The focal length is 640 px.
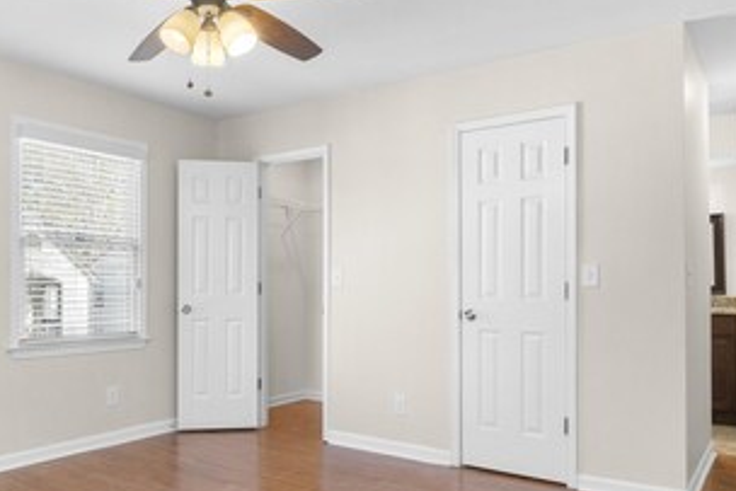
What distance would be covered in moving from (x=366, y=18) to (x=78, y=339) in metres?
2.73

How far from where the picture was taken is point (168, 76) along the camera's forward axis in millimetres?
4203

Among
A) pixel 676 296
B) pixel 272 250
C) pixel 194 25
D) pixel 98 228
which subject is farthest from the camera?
pixel 272 250

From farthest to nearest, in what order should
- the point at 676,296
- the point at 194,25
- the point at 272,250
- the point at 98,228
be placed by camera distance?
the point at 272,250 → the point at 98,228 → the point at 676,296 → the point at 194,25

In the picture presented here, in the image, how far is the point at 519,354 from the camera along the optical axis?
152 inches

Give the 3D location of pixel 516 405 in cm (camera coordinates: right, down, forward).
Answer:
(86, 96, 385)

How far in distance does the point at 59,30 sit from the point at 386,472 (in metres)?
3.12

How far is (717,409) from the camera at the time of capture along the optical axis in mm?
5368

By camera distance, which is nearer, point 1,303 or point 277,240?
point 1,303

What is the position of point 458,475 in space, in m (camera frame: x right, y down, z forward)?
(0.53, 1.40, 3.84)

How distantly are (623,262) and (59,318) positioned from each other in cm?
344

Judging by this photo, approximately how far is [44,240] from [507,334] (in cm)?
296

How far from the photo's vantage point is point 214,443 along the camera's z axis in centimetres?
441

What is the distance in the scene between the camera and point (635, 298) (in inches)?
140

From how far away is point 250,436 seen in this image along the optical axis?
15.4 feet

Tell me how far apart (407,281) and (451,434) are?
1019 mm

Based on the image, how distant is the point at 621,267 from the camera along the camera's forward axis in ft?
11.9

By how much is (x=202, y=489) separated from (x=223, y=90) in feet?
8.93

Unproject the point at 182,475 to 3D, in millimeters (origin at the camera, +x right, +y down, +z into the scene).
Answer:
(-1119, 1383, 3637)

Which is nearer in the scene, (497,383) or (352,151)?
(497,383)

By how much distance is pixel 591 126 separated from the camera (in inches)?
148

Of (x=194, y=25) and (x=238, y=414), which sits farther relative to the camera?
(x=238, y=414)

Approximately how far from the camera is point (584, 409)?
3627mm
